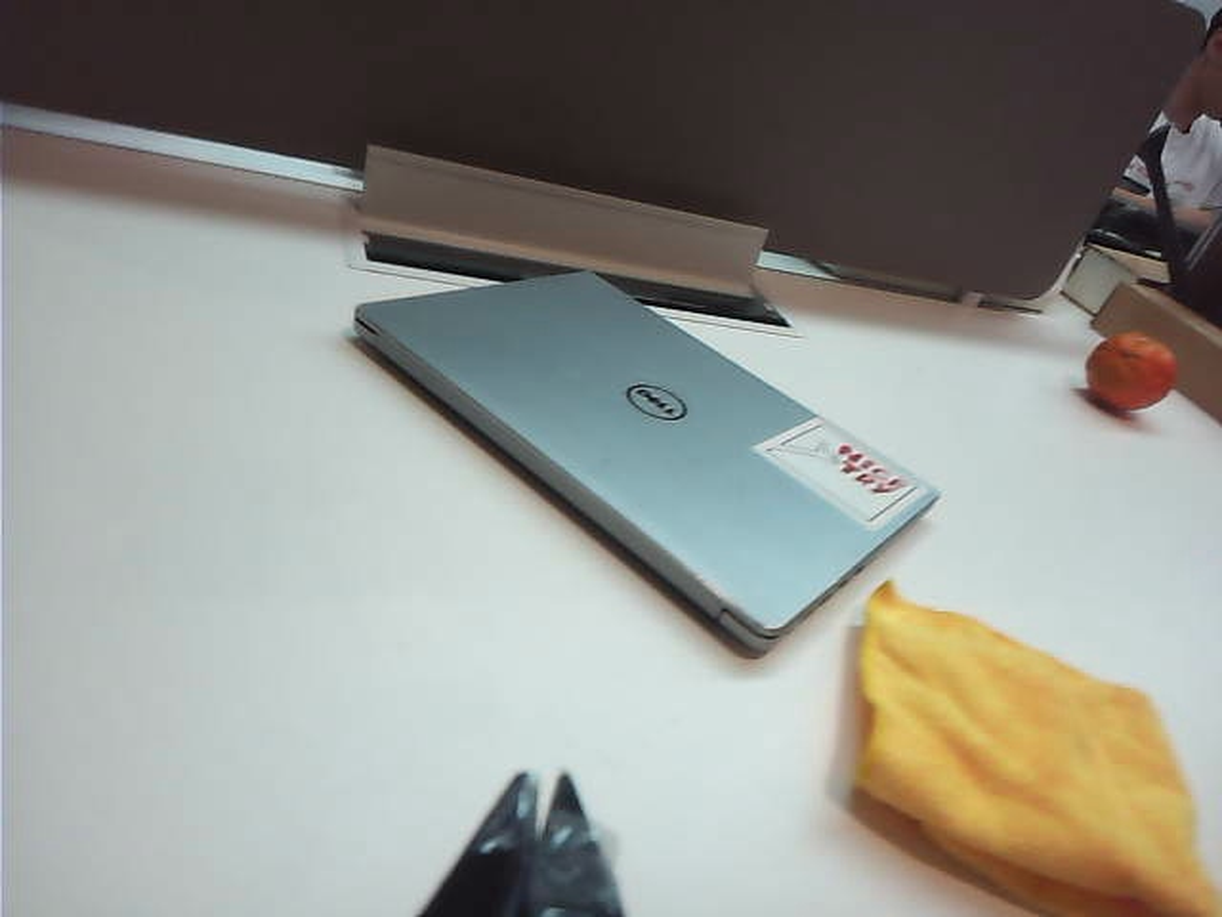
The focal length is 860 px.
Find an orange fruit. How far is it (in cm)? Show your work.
Pixel: (1131, 373)
Opposite edges: (1126, 332), (1137, 410)
Apparent span = √((1137 - 1126)² + (410 - 332)²) = 79 px
Physical span ≈ 7.8 cm
Distance = focal length · physical span / apparent span = 860 · 7.8 / 79 = 84.9 cm
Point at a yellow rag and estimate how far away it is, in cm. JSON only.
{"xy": [1022, 747], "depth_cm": 39.2}
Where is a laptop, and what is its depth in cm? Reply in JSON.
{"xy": [631, 430], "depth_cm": 51.5}
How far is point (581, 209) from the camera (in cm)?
77.3
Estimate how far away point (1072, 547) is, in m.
0.611
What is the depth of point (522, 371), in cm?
53.5
